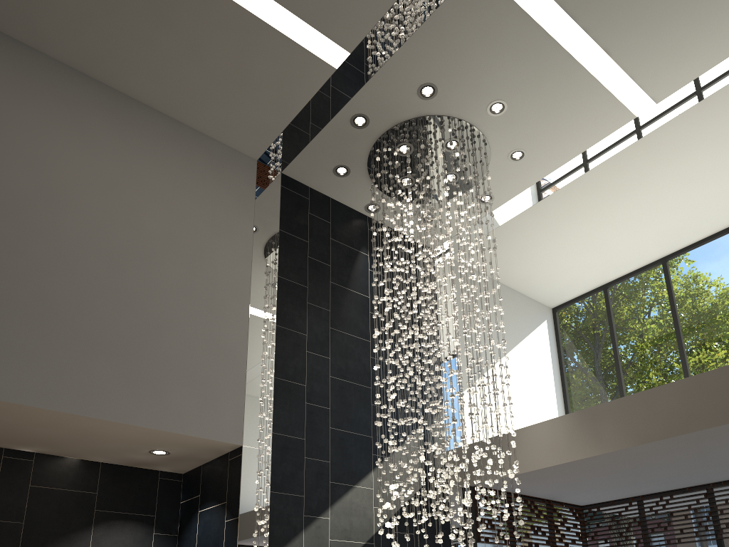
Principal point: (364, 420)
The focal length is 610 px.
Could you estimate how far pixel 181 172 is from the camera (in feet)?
19.1

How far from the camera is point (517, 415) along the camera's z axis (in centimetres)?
828

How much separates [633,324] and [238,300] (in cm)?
558

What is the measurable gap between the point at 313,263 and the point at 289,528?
9.40 ft

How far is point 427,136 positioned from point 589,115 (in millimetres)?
1576

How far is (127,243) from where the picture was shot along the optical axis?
528 cm

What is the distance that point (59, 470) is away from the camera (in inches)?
223

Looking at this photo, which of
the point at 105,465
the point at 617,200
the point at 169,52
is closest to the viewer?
the point at 169,52

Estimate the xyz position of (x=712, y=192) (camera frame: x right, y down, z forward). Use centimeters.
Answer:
(402, -263, 708)

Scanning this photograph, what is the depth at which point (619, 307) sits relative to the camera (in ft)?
28.6

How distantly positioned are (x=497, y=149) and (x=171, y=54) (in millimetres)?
3262

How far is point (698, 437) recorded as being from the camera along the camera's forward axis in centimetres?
546

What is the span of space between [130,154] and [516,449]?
15.8 feet

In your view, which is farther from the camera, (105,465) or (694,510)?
(694,510)

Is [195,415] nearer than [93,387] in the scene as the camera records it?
No

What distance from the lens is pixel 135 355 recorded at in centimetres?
507

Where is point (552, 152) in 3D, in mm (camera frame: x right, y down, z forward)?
(1974, -2818, 6435)

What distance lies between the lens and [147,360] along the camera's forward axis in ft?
16.8

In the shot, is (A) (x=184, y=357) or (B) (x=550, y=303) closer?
(A) (x=184, y=357)

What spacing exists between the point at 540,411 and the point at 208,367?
16.5 feet

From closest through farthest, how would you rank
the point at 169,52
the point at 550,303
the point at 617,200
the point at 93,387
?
the point at 93,387 < the point at 169,52 < the point at 617,200 < the point at 550,303

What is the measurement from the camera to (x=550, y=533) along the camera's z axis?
26.1 ft

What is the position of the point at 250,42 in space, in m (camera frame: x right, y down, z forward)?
(-0.96, -3.20, 5.18)
